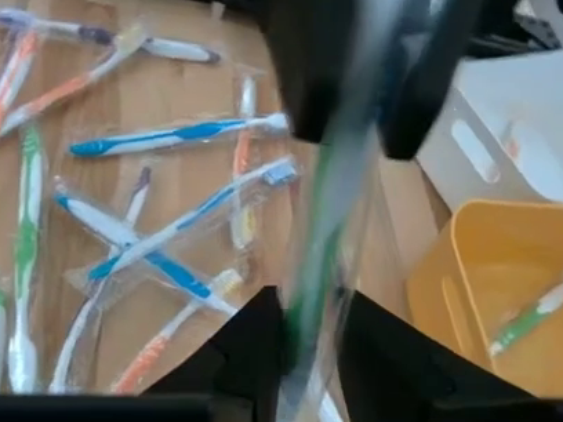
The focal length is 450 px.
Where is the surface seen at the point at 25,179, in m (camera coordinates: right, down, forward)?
(-0.169, -0.020, 0.289)

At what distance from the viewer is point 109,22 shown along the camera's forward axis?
0.39 metres

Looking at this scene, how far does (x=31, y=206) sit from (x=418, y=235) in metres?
0.29

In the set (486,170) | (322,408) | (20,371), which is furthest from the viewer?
(486,170)

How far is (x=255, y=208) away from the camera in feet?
1.09

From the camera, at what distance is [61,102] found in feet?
1.09

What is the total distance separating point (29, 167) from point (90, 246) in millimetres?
70

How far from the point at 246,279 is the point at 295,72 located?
0.821 feet

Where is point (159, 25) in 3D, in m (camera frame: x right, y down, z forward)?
(-0.112, -0.169, 0.411)

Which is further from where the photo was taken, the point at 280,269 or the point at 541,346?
the point at 541,346

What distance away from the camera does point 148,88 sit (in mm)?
369

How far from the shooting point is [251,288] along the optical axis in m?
0.30

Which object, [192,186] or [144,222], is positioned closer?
[144,222]

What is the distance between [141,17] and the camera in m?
0.41

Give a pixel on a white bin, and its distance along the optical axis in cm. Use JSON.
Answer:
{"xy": [555, 130], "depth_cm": 47.0}

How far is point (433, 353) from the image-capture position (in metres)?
0.07

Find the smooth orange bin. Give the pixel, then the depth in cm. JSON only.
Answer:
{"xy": [542, 295], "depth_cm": 37.3}

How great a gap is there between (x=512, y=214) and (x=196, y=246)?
22.1cm

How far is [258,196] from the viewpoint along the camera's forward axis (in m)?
0.34
